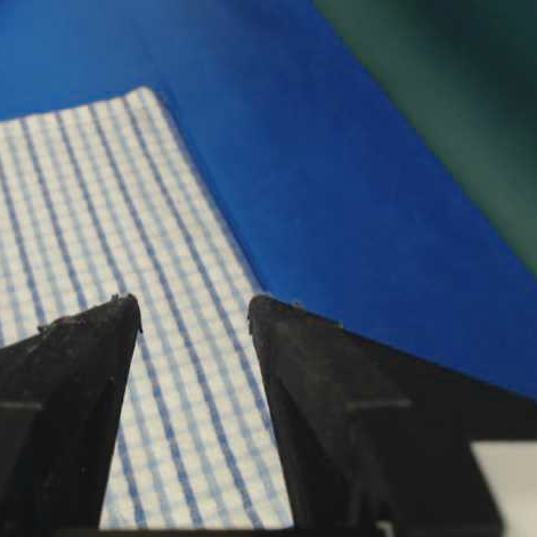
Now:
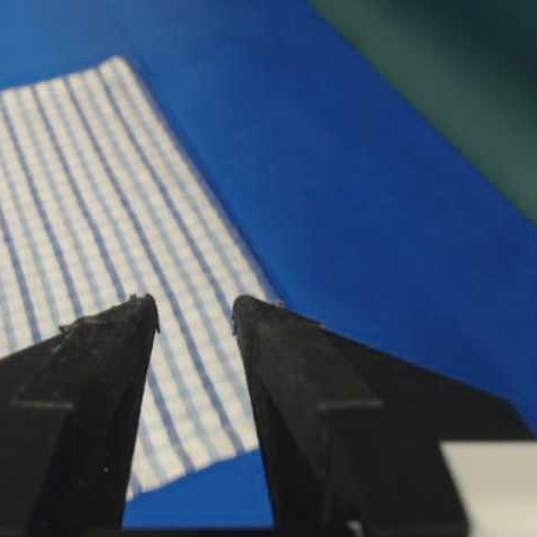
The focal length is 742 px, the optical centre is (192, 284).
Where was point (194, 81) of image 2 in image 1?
[220, 115]
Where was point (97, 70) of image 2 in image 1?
[123, 99]
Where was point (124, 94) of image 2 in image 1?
[150, 125]
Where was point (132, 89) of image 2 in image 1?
[158, 121]
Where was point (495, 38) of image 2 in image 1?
[530, 98]
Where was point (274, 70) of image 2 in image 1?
[301, 107]
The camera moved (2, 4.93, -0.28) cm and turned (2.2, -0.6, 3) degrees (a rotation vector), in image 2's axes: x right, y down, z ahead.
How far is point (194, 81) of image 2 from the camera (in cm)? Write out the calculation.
In image 1: (220, 115)
Lens distortion: small
Without the rotation = (220, 115) rotated by (-2.2, 0.6, -3) degrees = (219, 143)
Parallax in y = 143 - 81 = 62 px
Pixels from centre = 143 - 284 = -141 px
Depth = (focal length * move down - pixels from centre * move ahead) / parallax = (742 * 4.93 - (-141) * (-0.28)) / 62 = (3658.06 - 39.48) / 62 = 3618.58 / 62 = 58.4 cm
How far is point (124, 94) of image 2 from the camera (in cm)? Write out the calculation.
In image 1: (150, 125)
Lens distortion: small
Without the rotation = (150, 125) rotated by (-2.2, 0.6, -3) degrees = (151, 157)
Parallax in y = 157 - 94 = 63 px
Pixels from centre = 157 - 284 = -127 px
Depth = (focal length * move down - pixels from centre * move ahead) / parallax = (742 * 4.93 - (-127) * (-0.28)) / 63 = (3658.06 - 35.56) / 63 = 3622.5 / 63 = 57.5 cm
